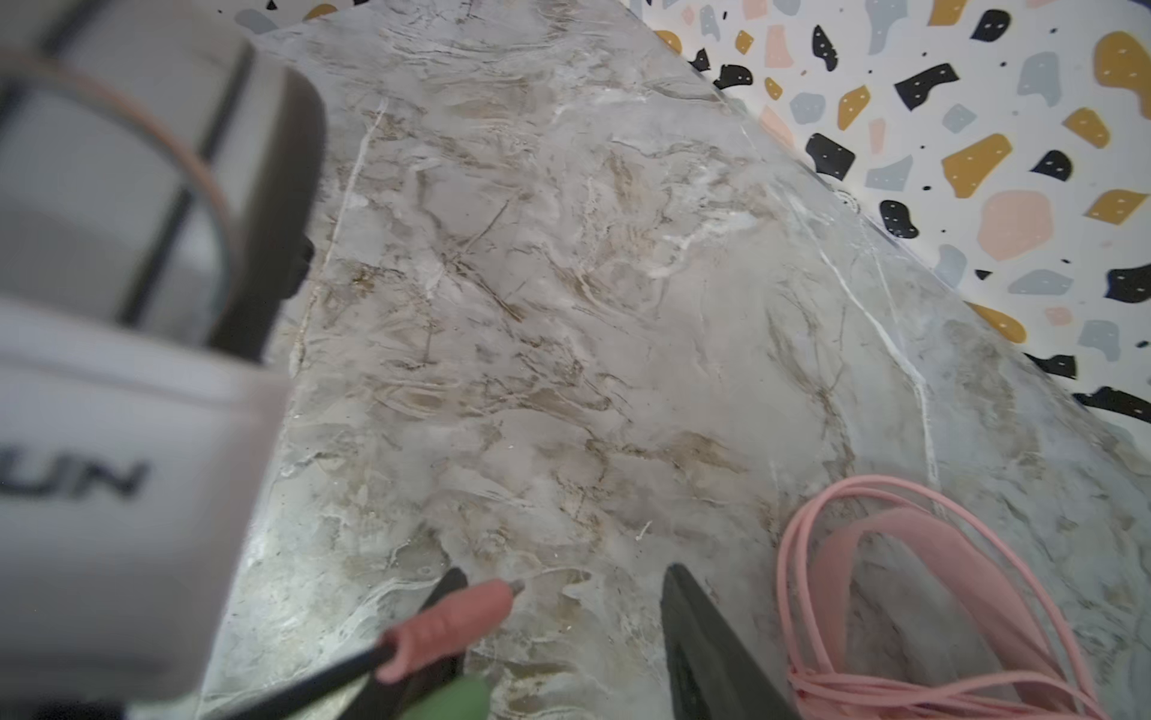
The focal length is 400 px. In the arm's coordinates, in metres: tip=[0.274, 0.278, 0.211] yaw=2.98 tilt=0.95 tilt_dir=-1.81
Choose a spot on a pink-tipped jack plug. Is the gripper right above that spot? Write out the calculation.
Pink-tipped jack plug: pixel (433, 636)
Going straight down, the gripper lands at: (533, 581)
Offset right in the image ≈ -0.024 m
Offset up in the image ≈ -0.007 m
Image right, in the arm's axes = (cos(yaw), sin(yaw)) = (cos(2.98), sin(2.98)) = (-0.987, 0.161)
Image up, in the arm's axes = (-sin(yaw), cos(yaw)) = (-0.161, -0.987)
Move = offset right × image right + offset up × image up = -0.024 × (-0.987, 0.161) + (-0.007) × (-0.161, -0.987) = (0.025, 0.003) m
Goal = tip + move = (0.274, 0.278) + (0.025, 0.003) = (0.299, 0.281) m
Length of the move = √(0.025² + 0.003²) = 0.025 m
Lined up (within 0.02 m)? 0.025 ≥ 0.02, so no
